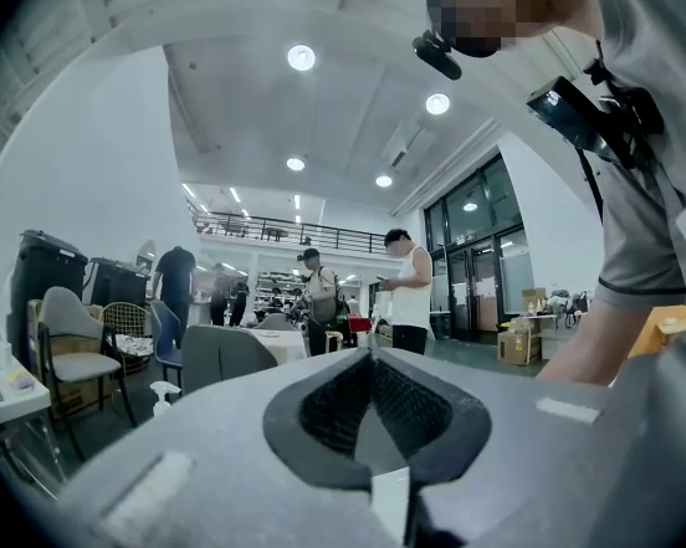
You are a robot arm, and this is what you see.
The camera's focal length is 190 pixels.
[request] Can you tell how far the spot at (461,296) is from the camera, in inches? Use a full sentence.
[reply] From where the picture was taken, the spot at (461,296) is about 174.2 in away.
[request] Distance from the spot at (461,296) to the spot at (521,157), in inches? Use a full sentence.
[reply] The vector from the spot at (521,157) to the spot at (461,296) has a length of 143.0 in.
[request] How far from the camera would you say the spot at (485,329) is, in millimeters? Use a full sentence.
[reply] Measured from the camera, the spot at (485,329) is 3614 mm away.
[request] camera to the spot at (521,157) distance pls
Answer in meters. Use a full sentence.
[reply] In this image, the depth of the spot at (521,157) is roughly 2.314 m.
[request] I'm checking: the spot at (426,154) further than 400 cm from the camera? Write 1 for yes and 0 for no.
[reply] 1
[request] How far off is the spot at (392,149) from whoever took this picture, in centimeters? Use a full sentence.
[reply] The range from the camera to the spot at (392,149) is 429.8 cm.
